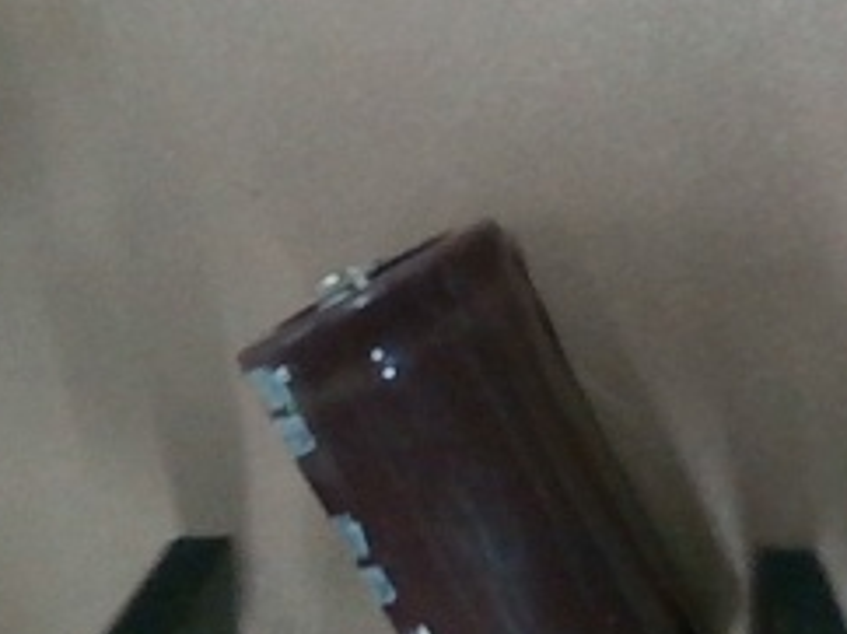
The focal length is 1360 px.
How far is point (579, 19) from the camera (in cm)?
14.9
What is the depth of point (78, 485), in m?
0.165
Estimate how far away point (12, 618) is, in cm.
16.9
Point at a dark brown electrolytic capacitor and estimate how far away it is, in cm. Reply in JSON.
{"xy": [498, 600], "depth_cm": 13.1}
